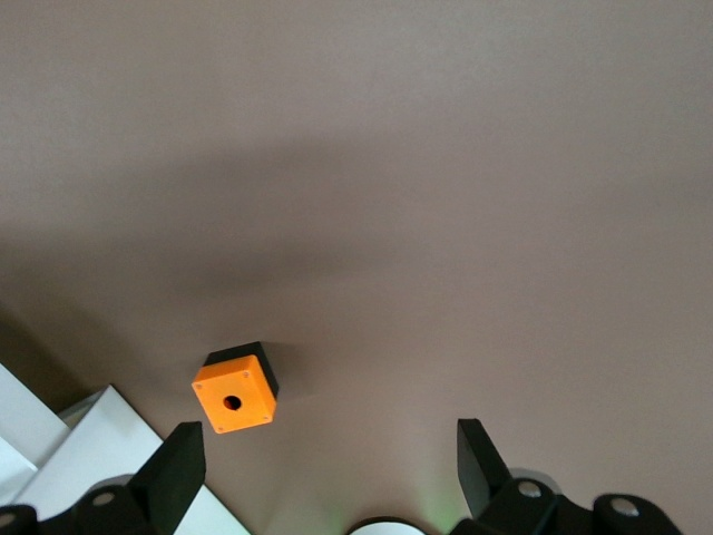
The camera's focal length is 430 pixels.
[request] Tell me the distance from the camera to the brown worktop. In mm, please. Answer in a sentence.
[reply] It's about 467 millimeters away.
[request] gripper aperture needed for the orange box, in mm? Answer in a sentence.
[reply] That'd be about 94 millimeters.
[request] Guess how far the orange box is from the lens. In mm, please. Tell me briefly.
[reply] Roughly 498 millimeters.
